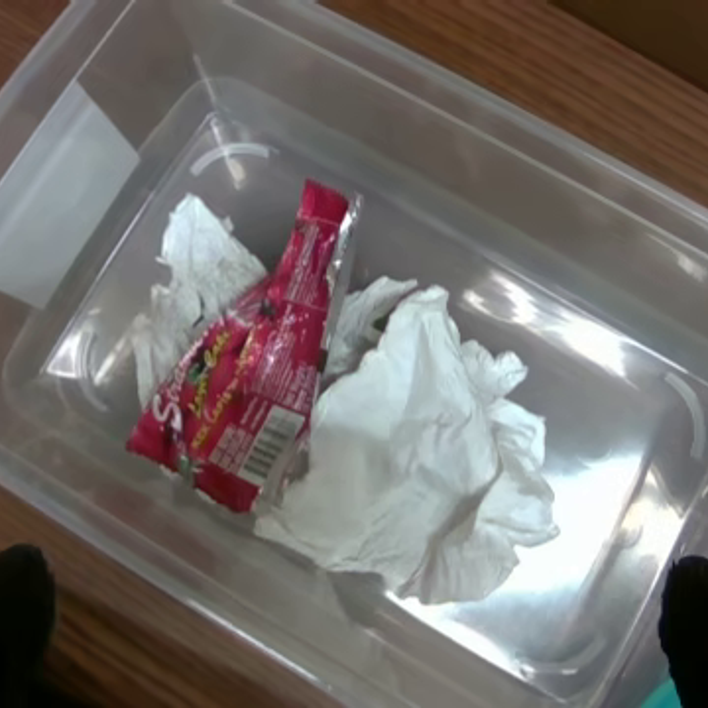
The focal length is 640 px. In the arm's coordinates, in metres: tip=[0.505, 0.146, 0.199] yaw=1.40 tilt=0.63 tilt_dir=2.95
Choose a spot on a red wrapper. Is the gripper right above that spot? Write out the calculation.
Red wrapper: pixel (252, 364)
Spot straight below the gripper: (350, 507)
Gap right in the image ≈ -0.041 m
Gap up in the image ≈ 0.058 m
Image right, in the arm's axes = (cos(yaw), sin(yaw)) = (cos(1.40), sin(1.40)) = (0.170, 0.985)
Image up, in the arm's axes = (-sin(yaw), cos(yaw)) = (-0.985, 0.170)
Move = gap right × image right + gap up × image up = -0.041 × (0.170, 0.985) + 0.058 × (-0.985, 0.170) = (-0.064, -0.031) m
Goal = tip + move = (0.505, 0.146) + (-0.064, -0.031) = (0.441, 0.115) m
Distance to move = √((-0.064)² + (-0.031)²) = 0.071 m
Lined up (within 0.02 m)? 0.071 ≥ 0.02, so no
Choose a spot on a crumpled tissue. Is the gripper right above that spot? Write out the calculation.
Crumpled tissue: pixel (415, 453)
Spot straight below the gripper: (350, 507)
Gap right in the image ≈ 0.027 m
Gap up in the image ≈ 0.022 m
Image right, in the arm's axes = (cos(yaw), sin(yaw)) = (cos(1.40), sin(1.40)) = (0.170, 0.985)
Image up, in the arm's axes = (-sin(yaw), cos(yaw)) = (-0.985, 0.170)
Move = gap right × image right + gap up × image up = 0.027 × (0.170, 0.985) + 0.022 × (-0.985, 0.170) = (-0.017, 0.030) m
Goal = tip + move = (0.505, 0.146) + (-0.017, 0.030) = (0.488, 0.176) m
Distance to move = √((-0.017)² + 0.030²) = 0.034 m
Lined up (within 0.02 m)? 0.034 ≥ 0.02, so no
